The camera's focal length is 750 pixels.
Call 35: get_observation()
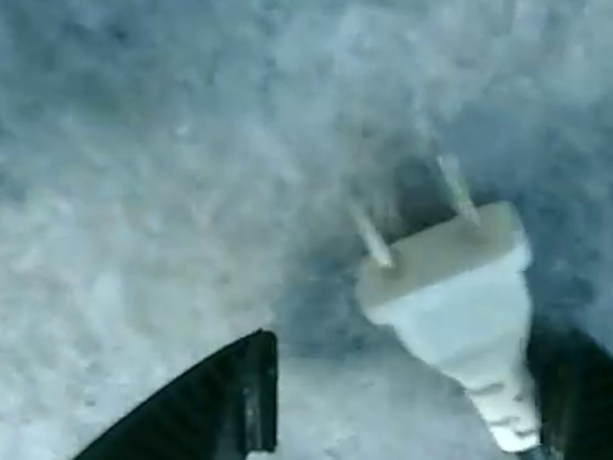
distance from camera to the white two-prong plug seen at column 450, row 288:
11.1 centimetres
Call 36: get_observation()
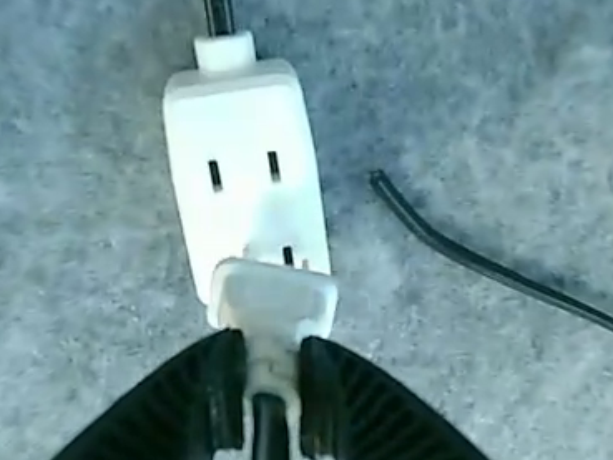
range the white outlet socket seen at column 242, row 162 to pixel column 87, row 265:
5.6 centimetres
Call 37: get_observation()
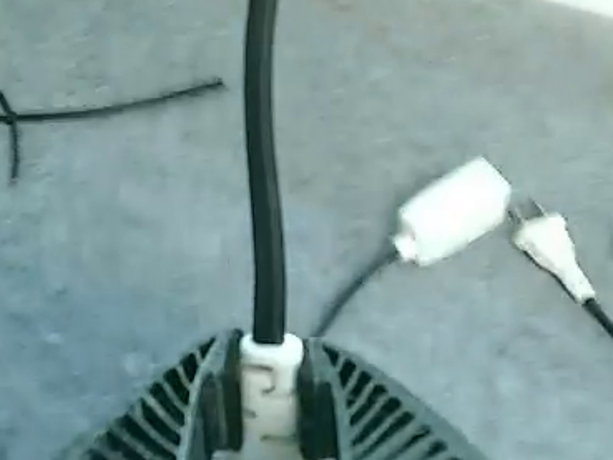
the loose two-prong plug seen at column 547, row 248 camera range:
35.1 centimetres
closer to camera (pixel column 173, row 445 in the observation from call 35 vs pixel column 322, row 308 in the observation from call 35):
Pixel column 173, row 445 in the observation from call 35
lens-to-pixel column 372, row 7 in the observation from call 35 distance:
10.5 centimetres
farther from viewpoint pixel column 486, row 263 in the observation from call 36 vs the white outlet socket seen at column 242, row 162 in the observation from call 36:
Pixel column 486, row 263 in the observation from call 36
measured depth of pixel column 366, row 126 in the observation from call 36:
20.5 centimetres
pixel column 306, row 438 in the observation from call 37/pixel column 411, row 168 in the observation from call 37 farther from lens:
Pixel column 411, row 168 in the observation from call 37
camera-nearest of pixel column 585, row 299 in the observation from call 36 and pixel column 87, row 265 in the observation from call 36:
Pixel column 87, row 265 in the observation from call 36
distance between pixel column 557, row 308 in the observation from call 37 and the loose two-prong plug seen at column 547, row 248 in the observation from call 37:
2.9 centimetres
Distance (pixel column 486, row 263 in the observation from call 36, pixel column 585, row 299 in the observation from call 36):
5.0 centimetres
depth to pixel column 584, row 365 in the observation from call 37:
32.1 centimetres
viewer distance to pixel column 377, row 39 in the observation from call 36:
19.5 centimetres
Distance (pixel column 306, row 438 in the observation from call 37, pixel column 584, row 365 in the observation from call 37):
22.8 centimetres
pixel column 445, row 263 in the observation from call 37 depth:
35.2 centimetres
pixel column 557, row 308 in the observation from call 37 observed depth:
33.9 centimetres
